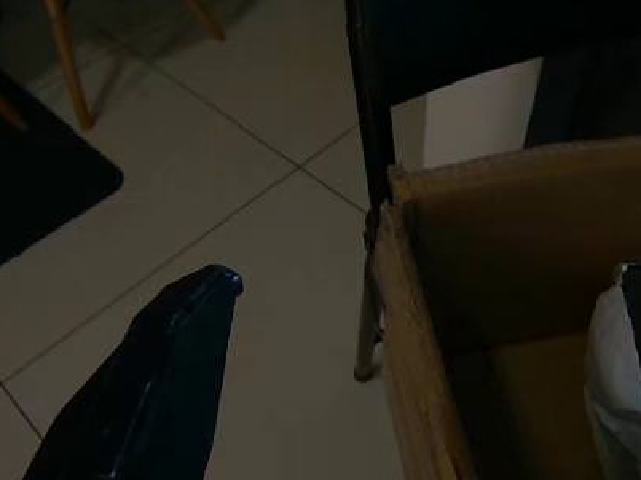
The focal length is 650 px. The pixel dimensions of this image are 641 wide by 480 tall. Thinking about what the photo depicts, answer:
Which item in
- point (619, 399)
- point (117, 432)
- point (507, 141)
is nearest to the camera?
point (117, 432)

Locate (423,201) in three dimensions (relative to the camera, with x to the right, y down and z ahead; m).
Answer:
(0.052, -0.019, 0.324)

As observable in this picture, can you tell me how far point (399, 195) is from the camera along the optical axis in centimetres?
32.3

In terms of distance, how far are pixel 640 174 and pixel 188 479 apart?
313 mm

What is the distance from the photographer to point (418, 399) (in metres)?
0.261

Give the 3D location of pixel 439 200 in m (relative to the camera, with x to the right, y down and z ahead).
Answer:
(0.060, -0.020, 0.326)

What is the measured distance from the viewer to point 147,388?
0.254 ft

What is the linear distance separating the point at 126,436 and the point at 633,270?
8.2cm

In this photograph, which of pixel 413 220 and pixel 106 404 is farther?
pixel 413 220

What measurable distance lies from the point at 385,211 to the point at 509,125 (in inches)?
18.28

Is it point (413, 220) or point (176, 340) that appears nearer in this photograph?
point (176, 340)

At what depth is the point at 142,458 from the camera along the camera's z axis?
0.074 meters

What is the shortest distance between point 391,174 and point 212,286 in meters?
0.242

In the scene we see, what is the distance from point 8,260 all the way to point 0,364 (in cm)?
18.0

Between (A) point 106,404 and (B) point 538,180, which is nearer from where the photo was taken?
(A) point 106,404

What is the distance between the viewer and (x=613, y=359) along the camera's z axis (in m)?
0.320

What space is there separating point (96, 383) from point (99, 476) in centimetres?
1.4

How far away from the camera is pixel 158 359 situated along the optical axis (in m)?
0.081

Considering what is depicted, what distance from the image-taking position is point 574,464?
395 millimetres

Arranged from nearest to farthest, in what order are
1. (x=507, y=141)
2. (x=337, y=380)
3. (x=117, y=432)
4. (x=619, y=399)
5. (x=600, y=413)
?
1. (x=117, y=432)
2. (x=619, y=399)
3. (x=600, y=413)
4. (x=507, y=141)
5. (x=337, y=380)

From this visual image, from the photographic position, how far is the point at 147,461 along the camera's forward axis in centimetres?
7.4

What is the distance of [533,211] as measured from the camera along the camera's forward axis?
0.341 m

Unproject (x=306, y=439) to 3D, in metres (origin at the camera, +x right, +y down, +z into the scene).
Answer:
(-0.015, 0.250, 0.849)
